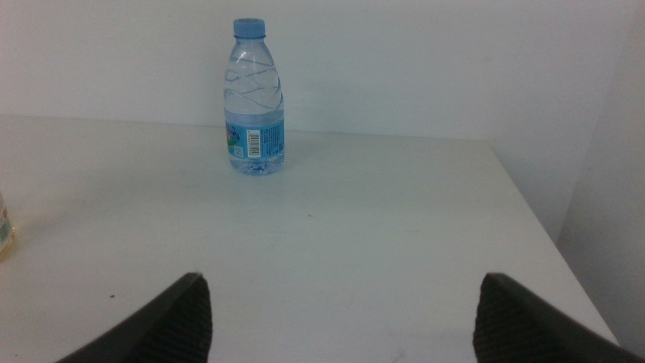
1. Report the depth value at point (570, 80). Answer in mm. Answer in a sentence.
In this image, the depth of point (570, 80) is roughly 606mm.
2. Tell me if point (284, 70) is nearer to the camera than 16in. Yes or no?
no
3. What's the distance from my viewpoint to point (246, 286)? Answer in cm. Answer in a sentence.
Relative to the camera, point (246, 286) sits at a depth of 36.0cm.
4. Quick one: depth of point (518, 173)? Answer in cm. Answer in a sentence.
Point (518, 173) lies at roughly 67.7cm from the camera.
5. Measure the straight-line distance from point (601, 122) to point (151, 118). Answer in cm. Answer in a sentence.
Measured in 3D, the distance from point (601, 122) to point (151, 118) is 62.7cm.
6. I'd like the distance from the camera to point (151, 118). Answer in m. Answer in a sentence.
Point (151, 118) appears at a camera distance of 0.661m.
